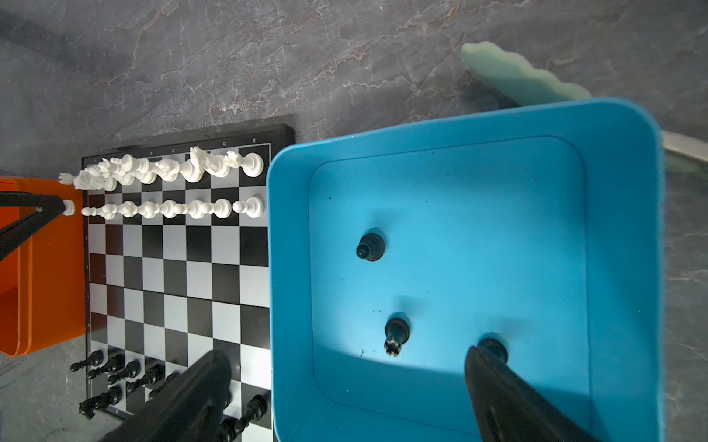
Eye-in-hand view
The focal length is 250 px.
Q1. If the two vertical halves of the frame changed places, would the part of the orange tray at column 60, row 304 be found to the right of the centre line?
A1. yes

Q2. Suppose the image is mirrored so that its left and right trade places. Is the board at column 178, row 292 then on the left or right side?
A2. right

